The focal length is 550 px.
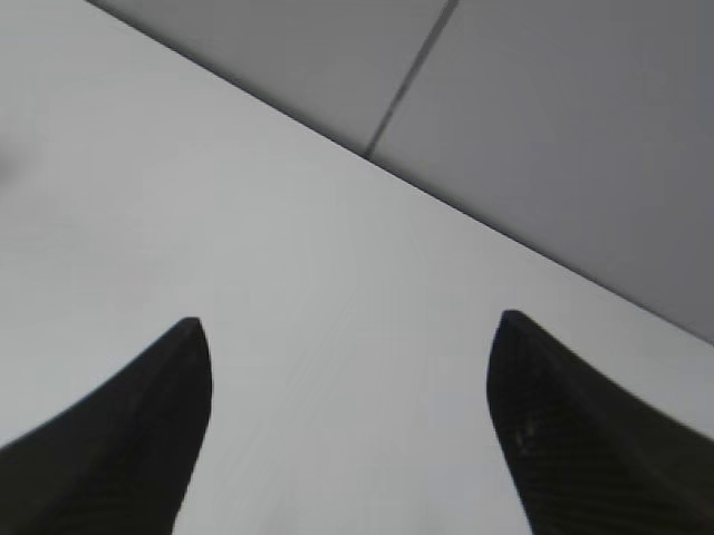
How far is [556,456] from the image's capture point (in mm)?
92

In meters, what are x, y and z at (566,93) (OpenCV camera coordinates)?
(0.121, -0.090, 0.322)

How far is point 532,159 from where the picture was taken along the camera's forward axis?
0.364 metres

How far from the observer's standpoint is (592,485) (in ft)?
0.261

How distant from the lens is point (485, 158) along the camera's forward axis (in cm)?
37.6

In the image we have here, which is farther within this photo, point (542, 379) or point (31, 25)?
point (31, 25)

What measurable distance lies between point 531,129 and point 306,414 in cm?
22.0

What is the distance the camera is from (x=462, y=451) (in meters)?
0.304

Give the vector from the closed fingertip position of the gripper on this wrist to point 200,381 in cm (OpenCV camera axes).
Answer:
(-3.1, 0.2, -0.9)

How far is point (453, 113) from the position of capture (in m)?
0.359

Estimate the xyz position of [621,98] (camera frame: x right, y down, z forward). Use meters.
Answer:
(0.149, -0.084, 0.313)

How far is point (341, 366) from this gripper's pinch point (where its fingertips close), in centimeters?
19.3

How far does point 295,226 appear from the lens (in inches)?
13.80

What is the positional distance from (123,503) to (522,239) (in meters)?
0.377

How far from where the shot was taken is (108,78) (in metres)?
0.370

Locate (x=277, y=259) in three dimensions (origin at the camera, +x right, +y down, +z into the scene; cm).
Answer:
(-5.0, 0.7, 33.4)

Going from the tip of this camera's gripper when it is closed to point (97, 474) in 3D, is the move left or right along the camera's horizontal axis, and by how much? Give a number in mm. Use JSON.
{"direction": "left", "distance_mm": 31}

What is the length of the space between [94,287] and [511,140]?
265 mm

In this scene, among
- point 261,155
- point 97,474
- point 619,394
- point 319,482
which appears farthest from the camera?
point 261,155

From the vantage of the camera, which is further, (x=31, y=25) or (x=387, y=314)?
(x=31, y=25)

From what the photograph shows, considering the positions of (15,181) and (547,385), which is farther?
(15,181)

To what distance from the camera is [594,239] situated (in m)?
0.396

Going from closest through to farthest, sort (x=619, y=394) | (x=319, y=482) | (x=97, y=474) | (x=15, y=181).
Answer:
1. (x=97, y=474)
2. (x=619, y=394)
3. (x=319, y=482)
4. (x=15, y=181)

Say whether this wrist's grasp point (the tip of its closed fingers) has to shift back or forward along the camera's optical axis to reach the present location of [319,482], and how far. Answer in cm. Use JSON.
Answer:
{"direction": "forward", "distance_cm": 15.3}

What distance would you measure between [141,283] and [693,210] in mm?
338

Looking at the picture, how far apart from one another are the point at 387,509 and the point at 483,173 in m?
0.226

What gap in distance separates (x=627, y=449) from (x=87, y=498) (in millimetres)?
67
